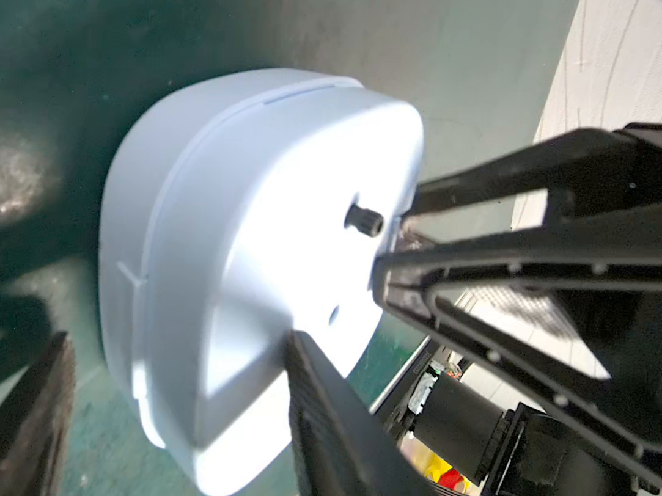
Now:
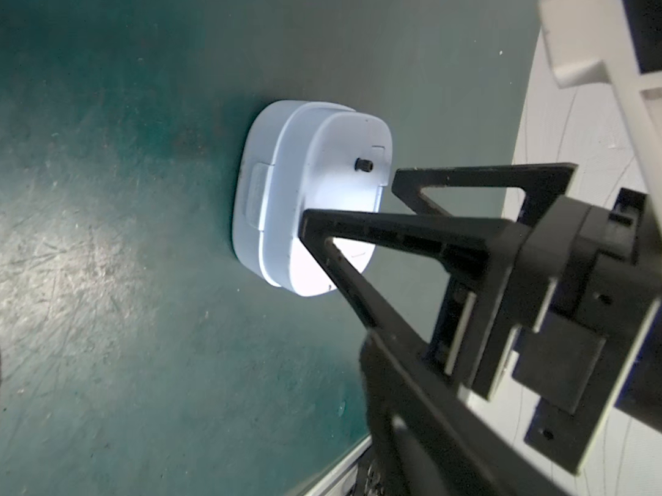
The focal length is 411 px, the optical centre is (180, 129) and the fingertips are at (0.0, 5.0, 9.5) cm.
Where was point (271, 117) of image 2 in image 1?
[158, 140]
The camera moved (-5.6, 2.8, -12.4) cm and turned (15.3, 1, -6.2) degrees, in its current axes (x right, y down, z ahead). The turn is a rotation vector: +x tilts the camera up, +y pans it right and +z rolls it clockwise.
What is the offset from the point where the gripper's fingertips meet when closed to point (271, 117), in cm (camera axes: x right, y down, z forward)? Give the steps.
Match in image 1: (158, 140)
Lens distortion: small
Corrected for the turn = (158, 140) rotated by (-15.3, -1, 6.2) degrees = (142, 250)
Parallax in y = 250 − 117 = 133 px
Pixels from centre = 250 − 129 = 121 px
Depth = (focal length × move down − pixels from centre × move ahead) / parallax = (411 × 2.8 − 121 × (-12.4)) / 133 = (1150.8 − (-1500.4)) / 133 = 2651.2 / 133 = 19.9 cm
Right of the camera = (x − centre x) × depth / focal length = (271 − 180) × 19.9 / 411 = 4.4 cm
Down from the camera = (y − centre y) × depth / focal length = (117 − 129) × 19.9 / 411 = -0.6 cm
From the fingertips = (right, down, depth) − fingertips = (4.4, -0.6, 19.9) − (0.0, 5.0, 9.5) = (4.4, -5.6, 10.4) cm
Would the fingertips close on that exact spot? no
